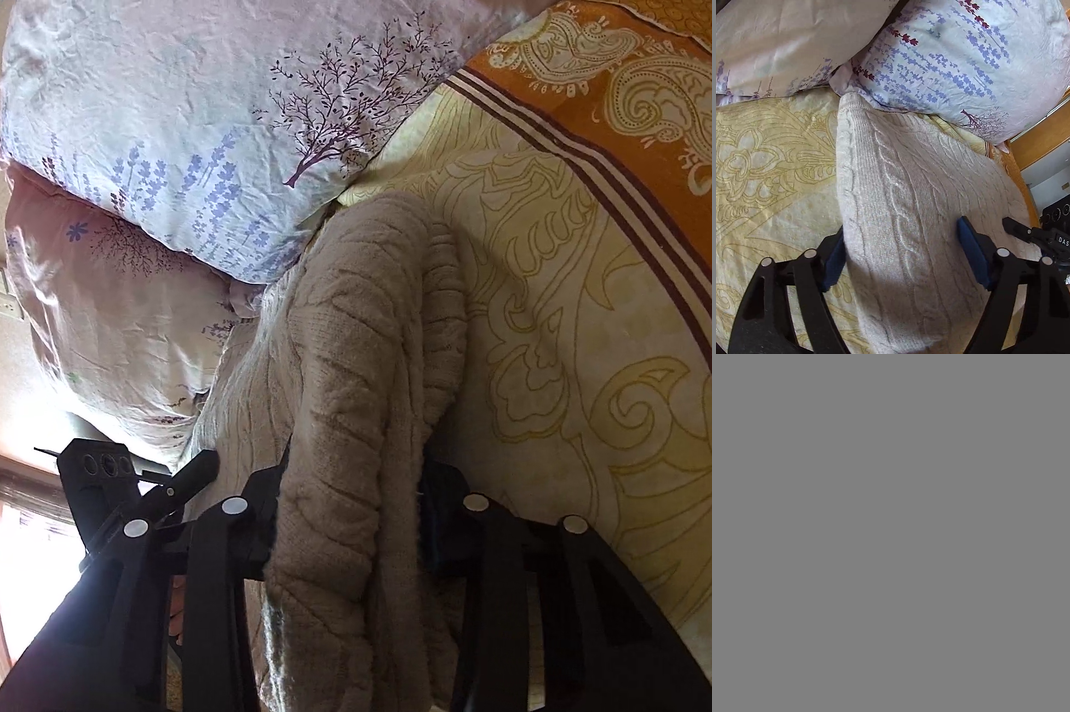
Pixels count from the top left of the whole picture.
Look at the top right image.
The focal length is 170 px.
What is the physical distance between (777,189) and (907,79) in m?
0.18

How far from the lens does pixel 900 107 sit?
0.22 meters

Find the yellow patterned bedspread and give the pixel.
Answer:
(753, 174)

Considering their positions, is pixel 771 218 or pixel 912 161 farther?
pixel 912 161

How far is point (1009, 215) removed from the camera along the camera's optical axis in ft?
0.57

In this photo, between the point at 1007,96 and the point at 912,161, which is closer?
the point at 912,161

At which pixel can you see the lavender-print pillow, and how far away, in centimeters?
[963,60], 15.1 centimeters

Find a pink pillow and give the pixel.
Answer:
(758, 41)

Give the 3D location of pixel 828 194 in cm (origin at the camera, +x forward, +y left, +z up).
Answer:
(12.1, 4.9, -1.3)

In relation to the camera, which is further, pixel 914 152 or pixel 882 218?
pixel 914 152

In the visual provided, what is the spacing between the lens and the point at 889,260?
77mm

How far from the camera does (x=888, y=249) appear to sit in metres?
0.08

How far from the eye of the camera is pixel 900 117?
181mm

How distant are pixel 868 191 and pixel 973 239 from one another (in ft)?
0.22

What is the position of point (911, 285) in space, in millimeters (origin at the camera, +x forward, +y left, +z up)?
(73, -9, -56)

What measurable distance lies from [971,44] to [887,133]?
5.87 inches

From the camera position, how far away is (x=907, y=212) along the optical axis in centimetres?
9.3

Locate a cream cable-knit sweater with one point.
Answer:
(922, 207)

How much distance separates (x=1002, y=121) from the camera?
242 millimetres

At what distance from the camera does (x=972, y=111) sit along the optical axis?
8.79 inches

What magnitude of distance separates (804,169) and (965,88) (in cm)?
20.9
